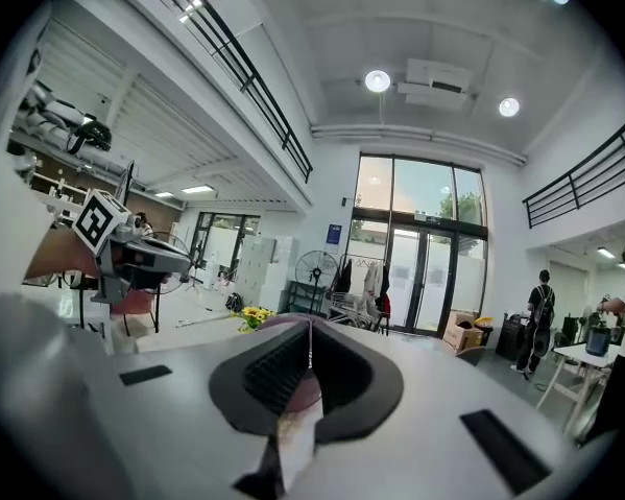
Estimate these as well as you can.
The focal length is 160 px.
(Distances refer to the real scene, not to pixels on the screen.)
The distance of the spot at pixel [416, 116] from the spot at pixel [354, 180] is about 267 cm.
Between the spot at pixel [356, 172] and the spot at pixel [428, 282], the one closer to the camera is the spot at pixel [428, 282].
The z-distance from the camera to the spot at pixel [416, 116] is 300 cm.
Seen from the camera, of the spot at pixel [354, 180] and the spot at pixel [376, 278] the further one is the spot at pixel [354, 180].
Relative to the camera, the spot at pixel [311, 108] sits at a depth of 328 cm.
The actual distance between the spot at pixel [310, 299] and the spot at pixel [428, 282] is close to 270 cm.
